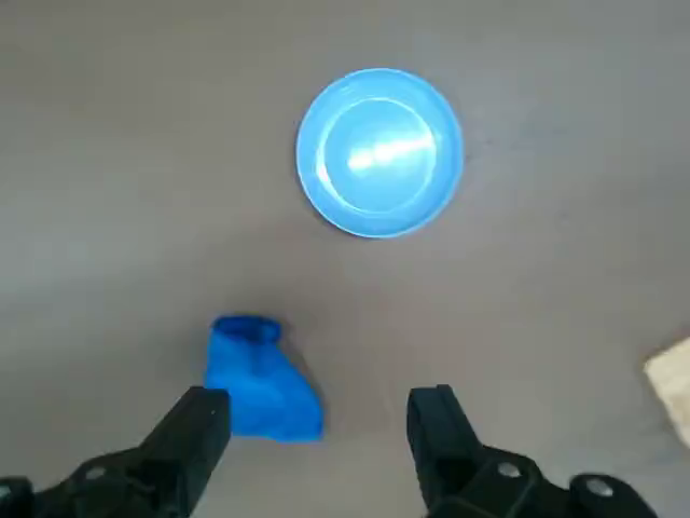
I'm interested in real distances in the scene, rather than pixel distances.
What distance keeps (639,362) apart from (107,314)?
73.1 cm

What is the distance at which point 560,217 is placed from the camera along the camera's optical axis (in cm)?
54.0

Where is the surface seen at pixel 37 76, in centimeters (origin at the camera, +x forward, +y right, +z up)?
(49.8, -37.4, 22.6)

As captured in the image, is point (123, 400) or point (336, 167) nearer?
point (336, 167)

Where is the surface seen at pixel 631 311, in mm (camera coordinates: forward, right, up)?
(564, 386, -65)

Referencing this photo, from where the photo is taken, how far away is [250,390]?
525 millimetres

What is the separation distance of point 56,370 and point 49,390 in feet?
0.103

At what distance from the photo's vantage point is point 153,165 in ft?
1.698

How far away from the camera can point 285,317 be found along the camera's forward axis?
1.816 feet

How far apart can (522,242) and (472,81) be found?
0.213 metres

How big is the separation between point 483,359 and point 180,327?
1.350 feet

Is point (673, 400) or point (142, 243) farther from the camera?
point (673, 400)

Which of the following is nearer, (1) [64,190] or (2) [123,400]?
(1) [64,190]

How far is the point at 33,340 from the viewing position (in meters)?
0.553

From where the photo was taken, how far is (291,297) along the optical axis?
1.801ft

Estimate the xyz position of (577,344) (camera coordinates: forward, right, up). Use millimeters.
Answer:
(571, 315, -112)

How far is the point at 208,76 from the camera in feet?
1.647

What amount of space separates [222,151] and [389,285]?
0.889 ft

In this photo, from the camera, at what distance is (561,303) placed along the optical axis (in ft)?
1.837

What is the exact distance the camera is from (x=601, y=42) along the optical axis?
505mm

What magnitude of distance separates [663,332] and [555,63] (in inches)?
15.43
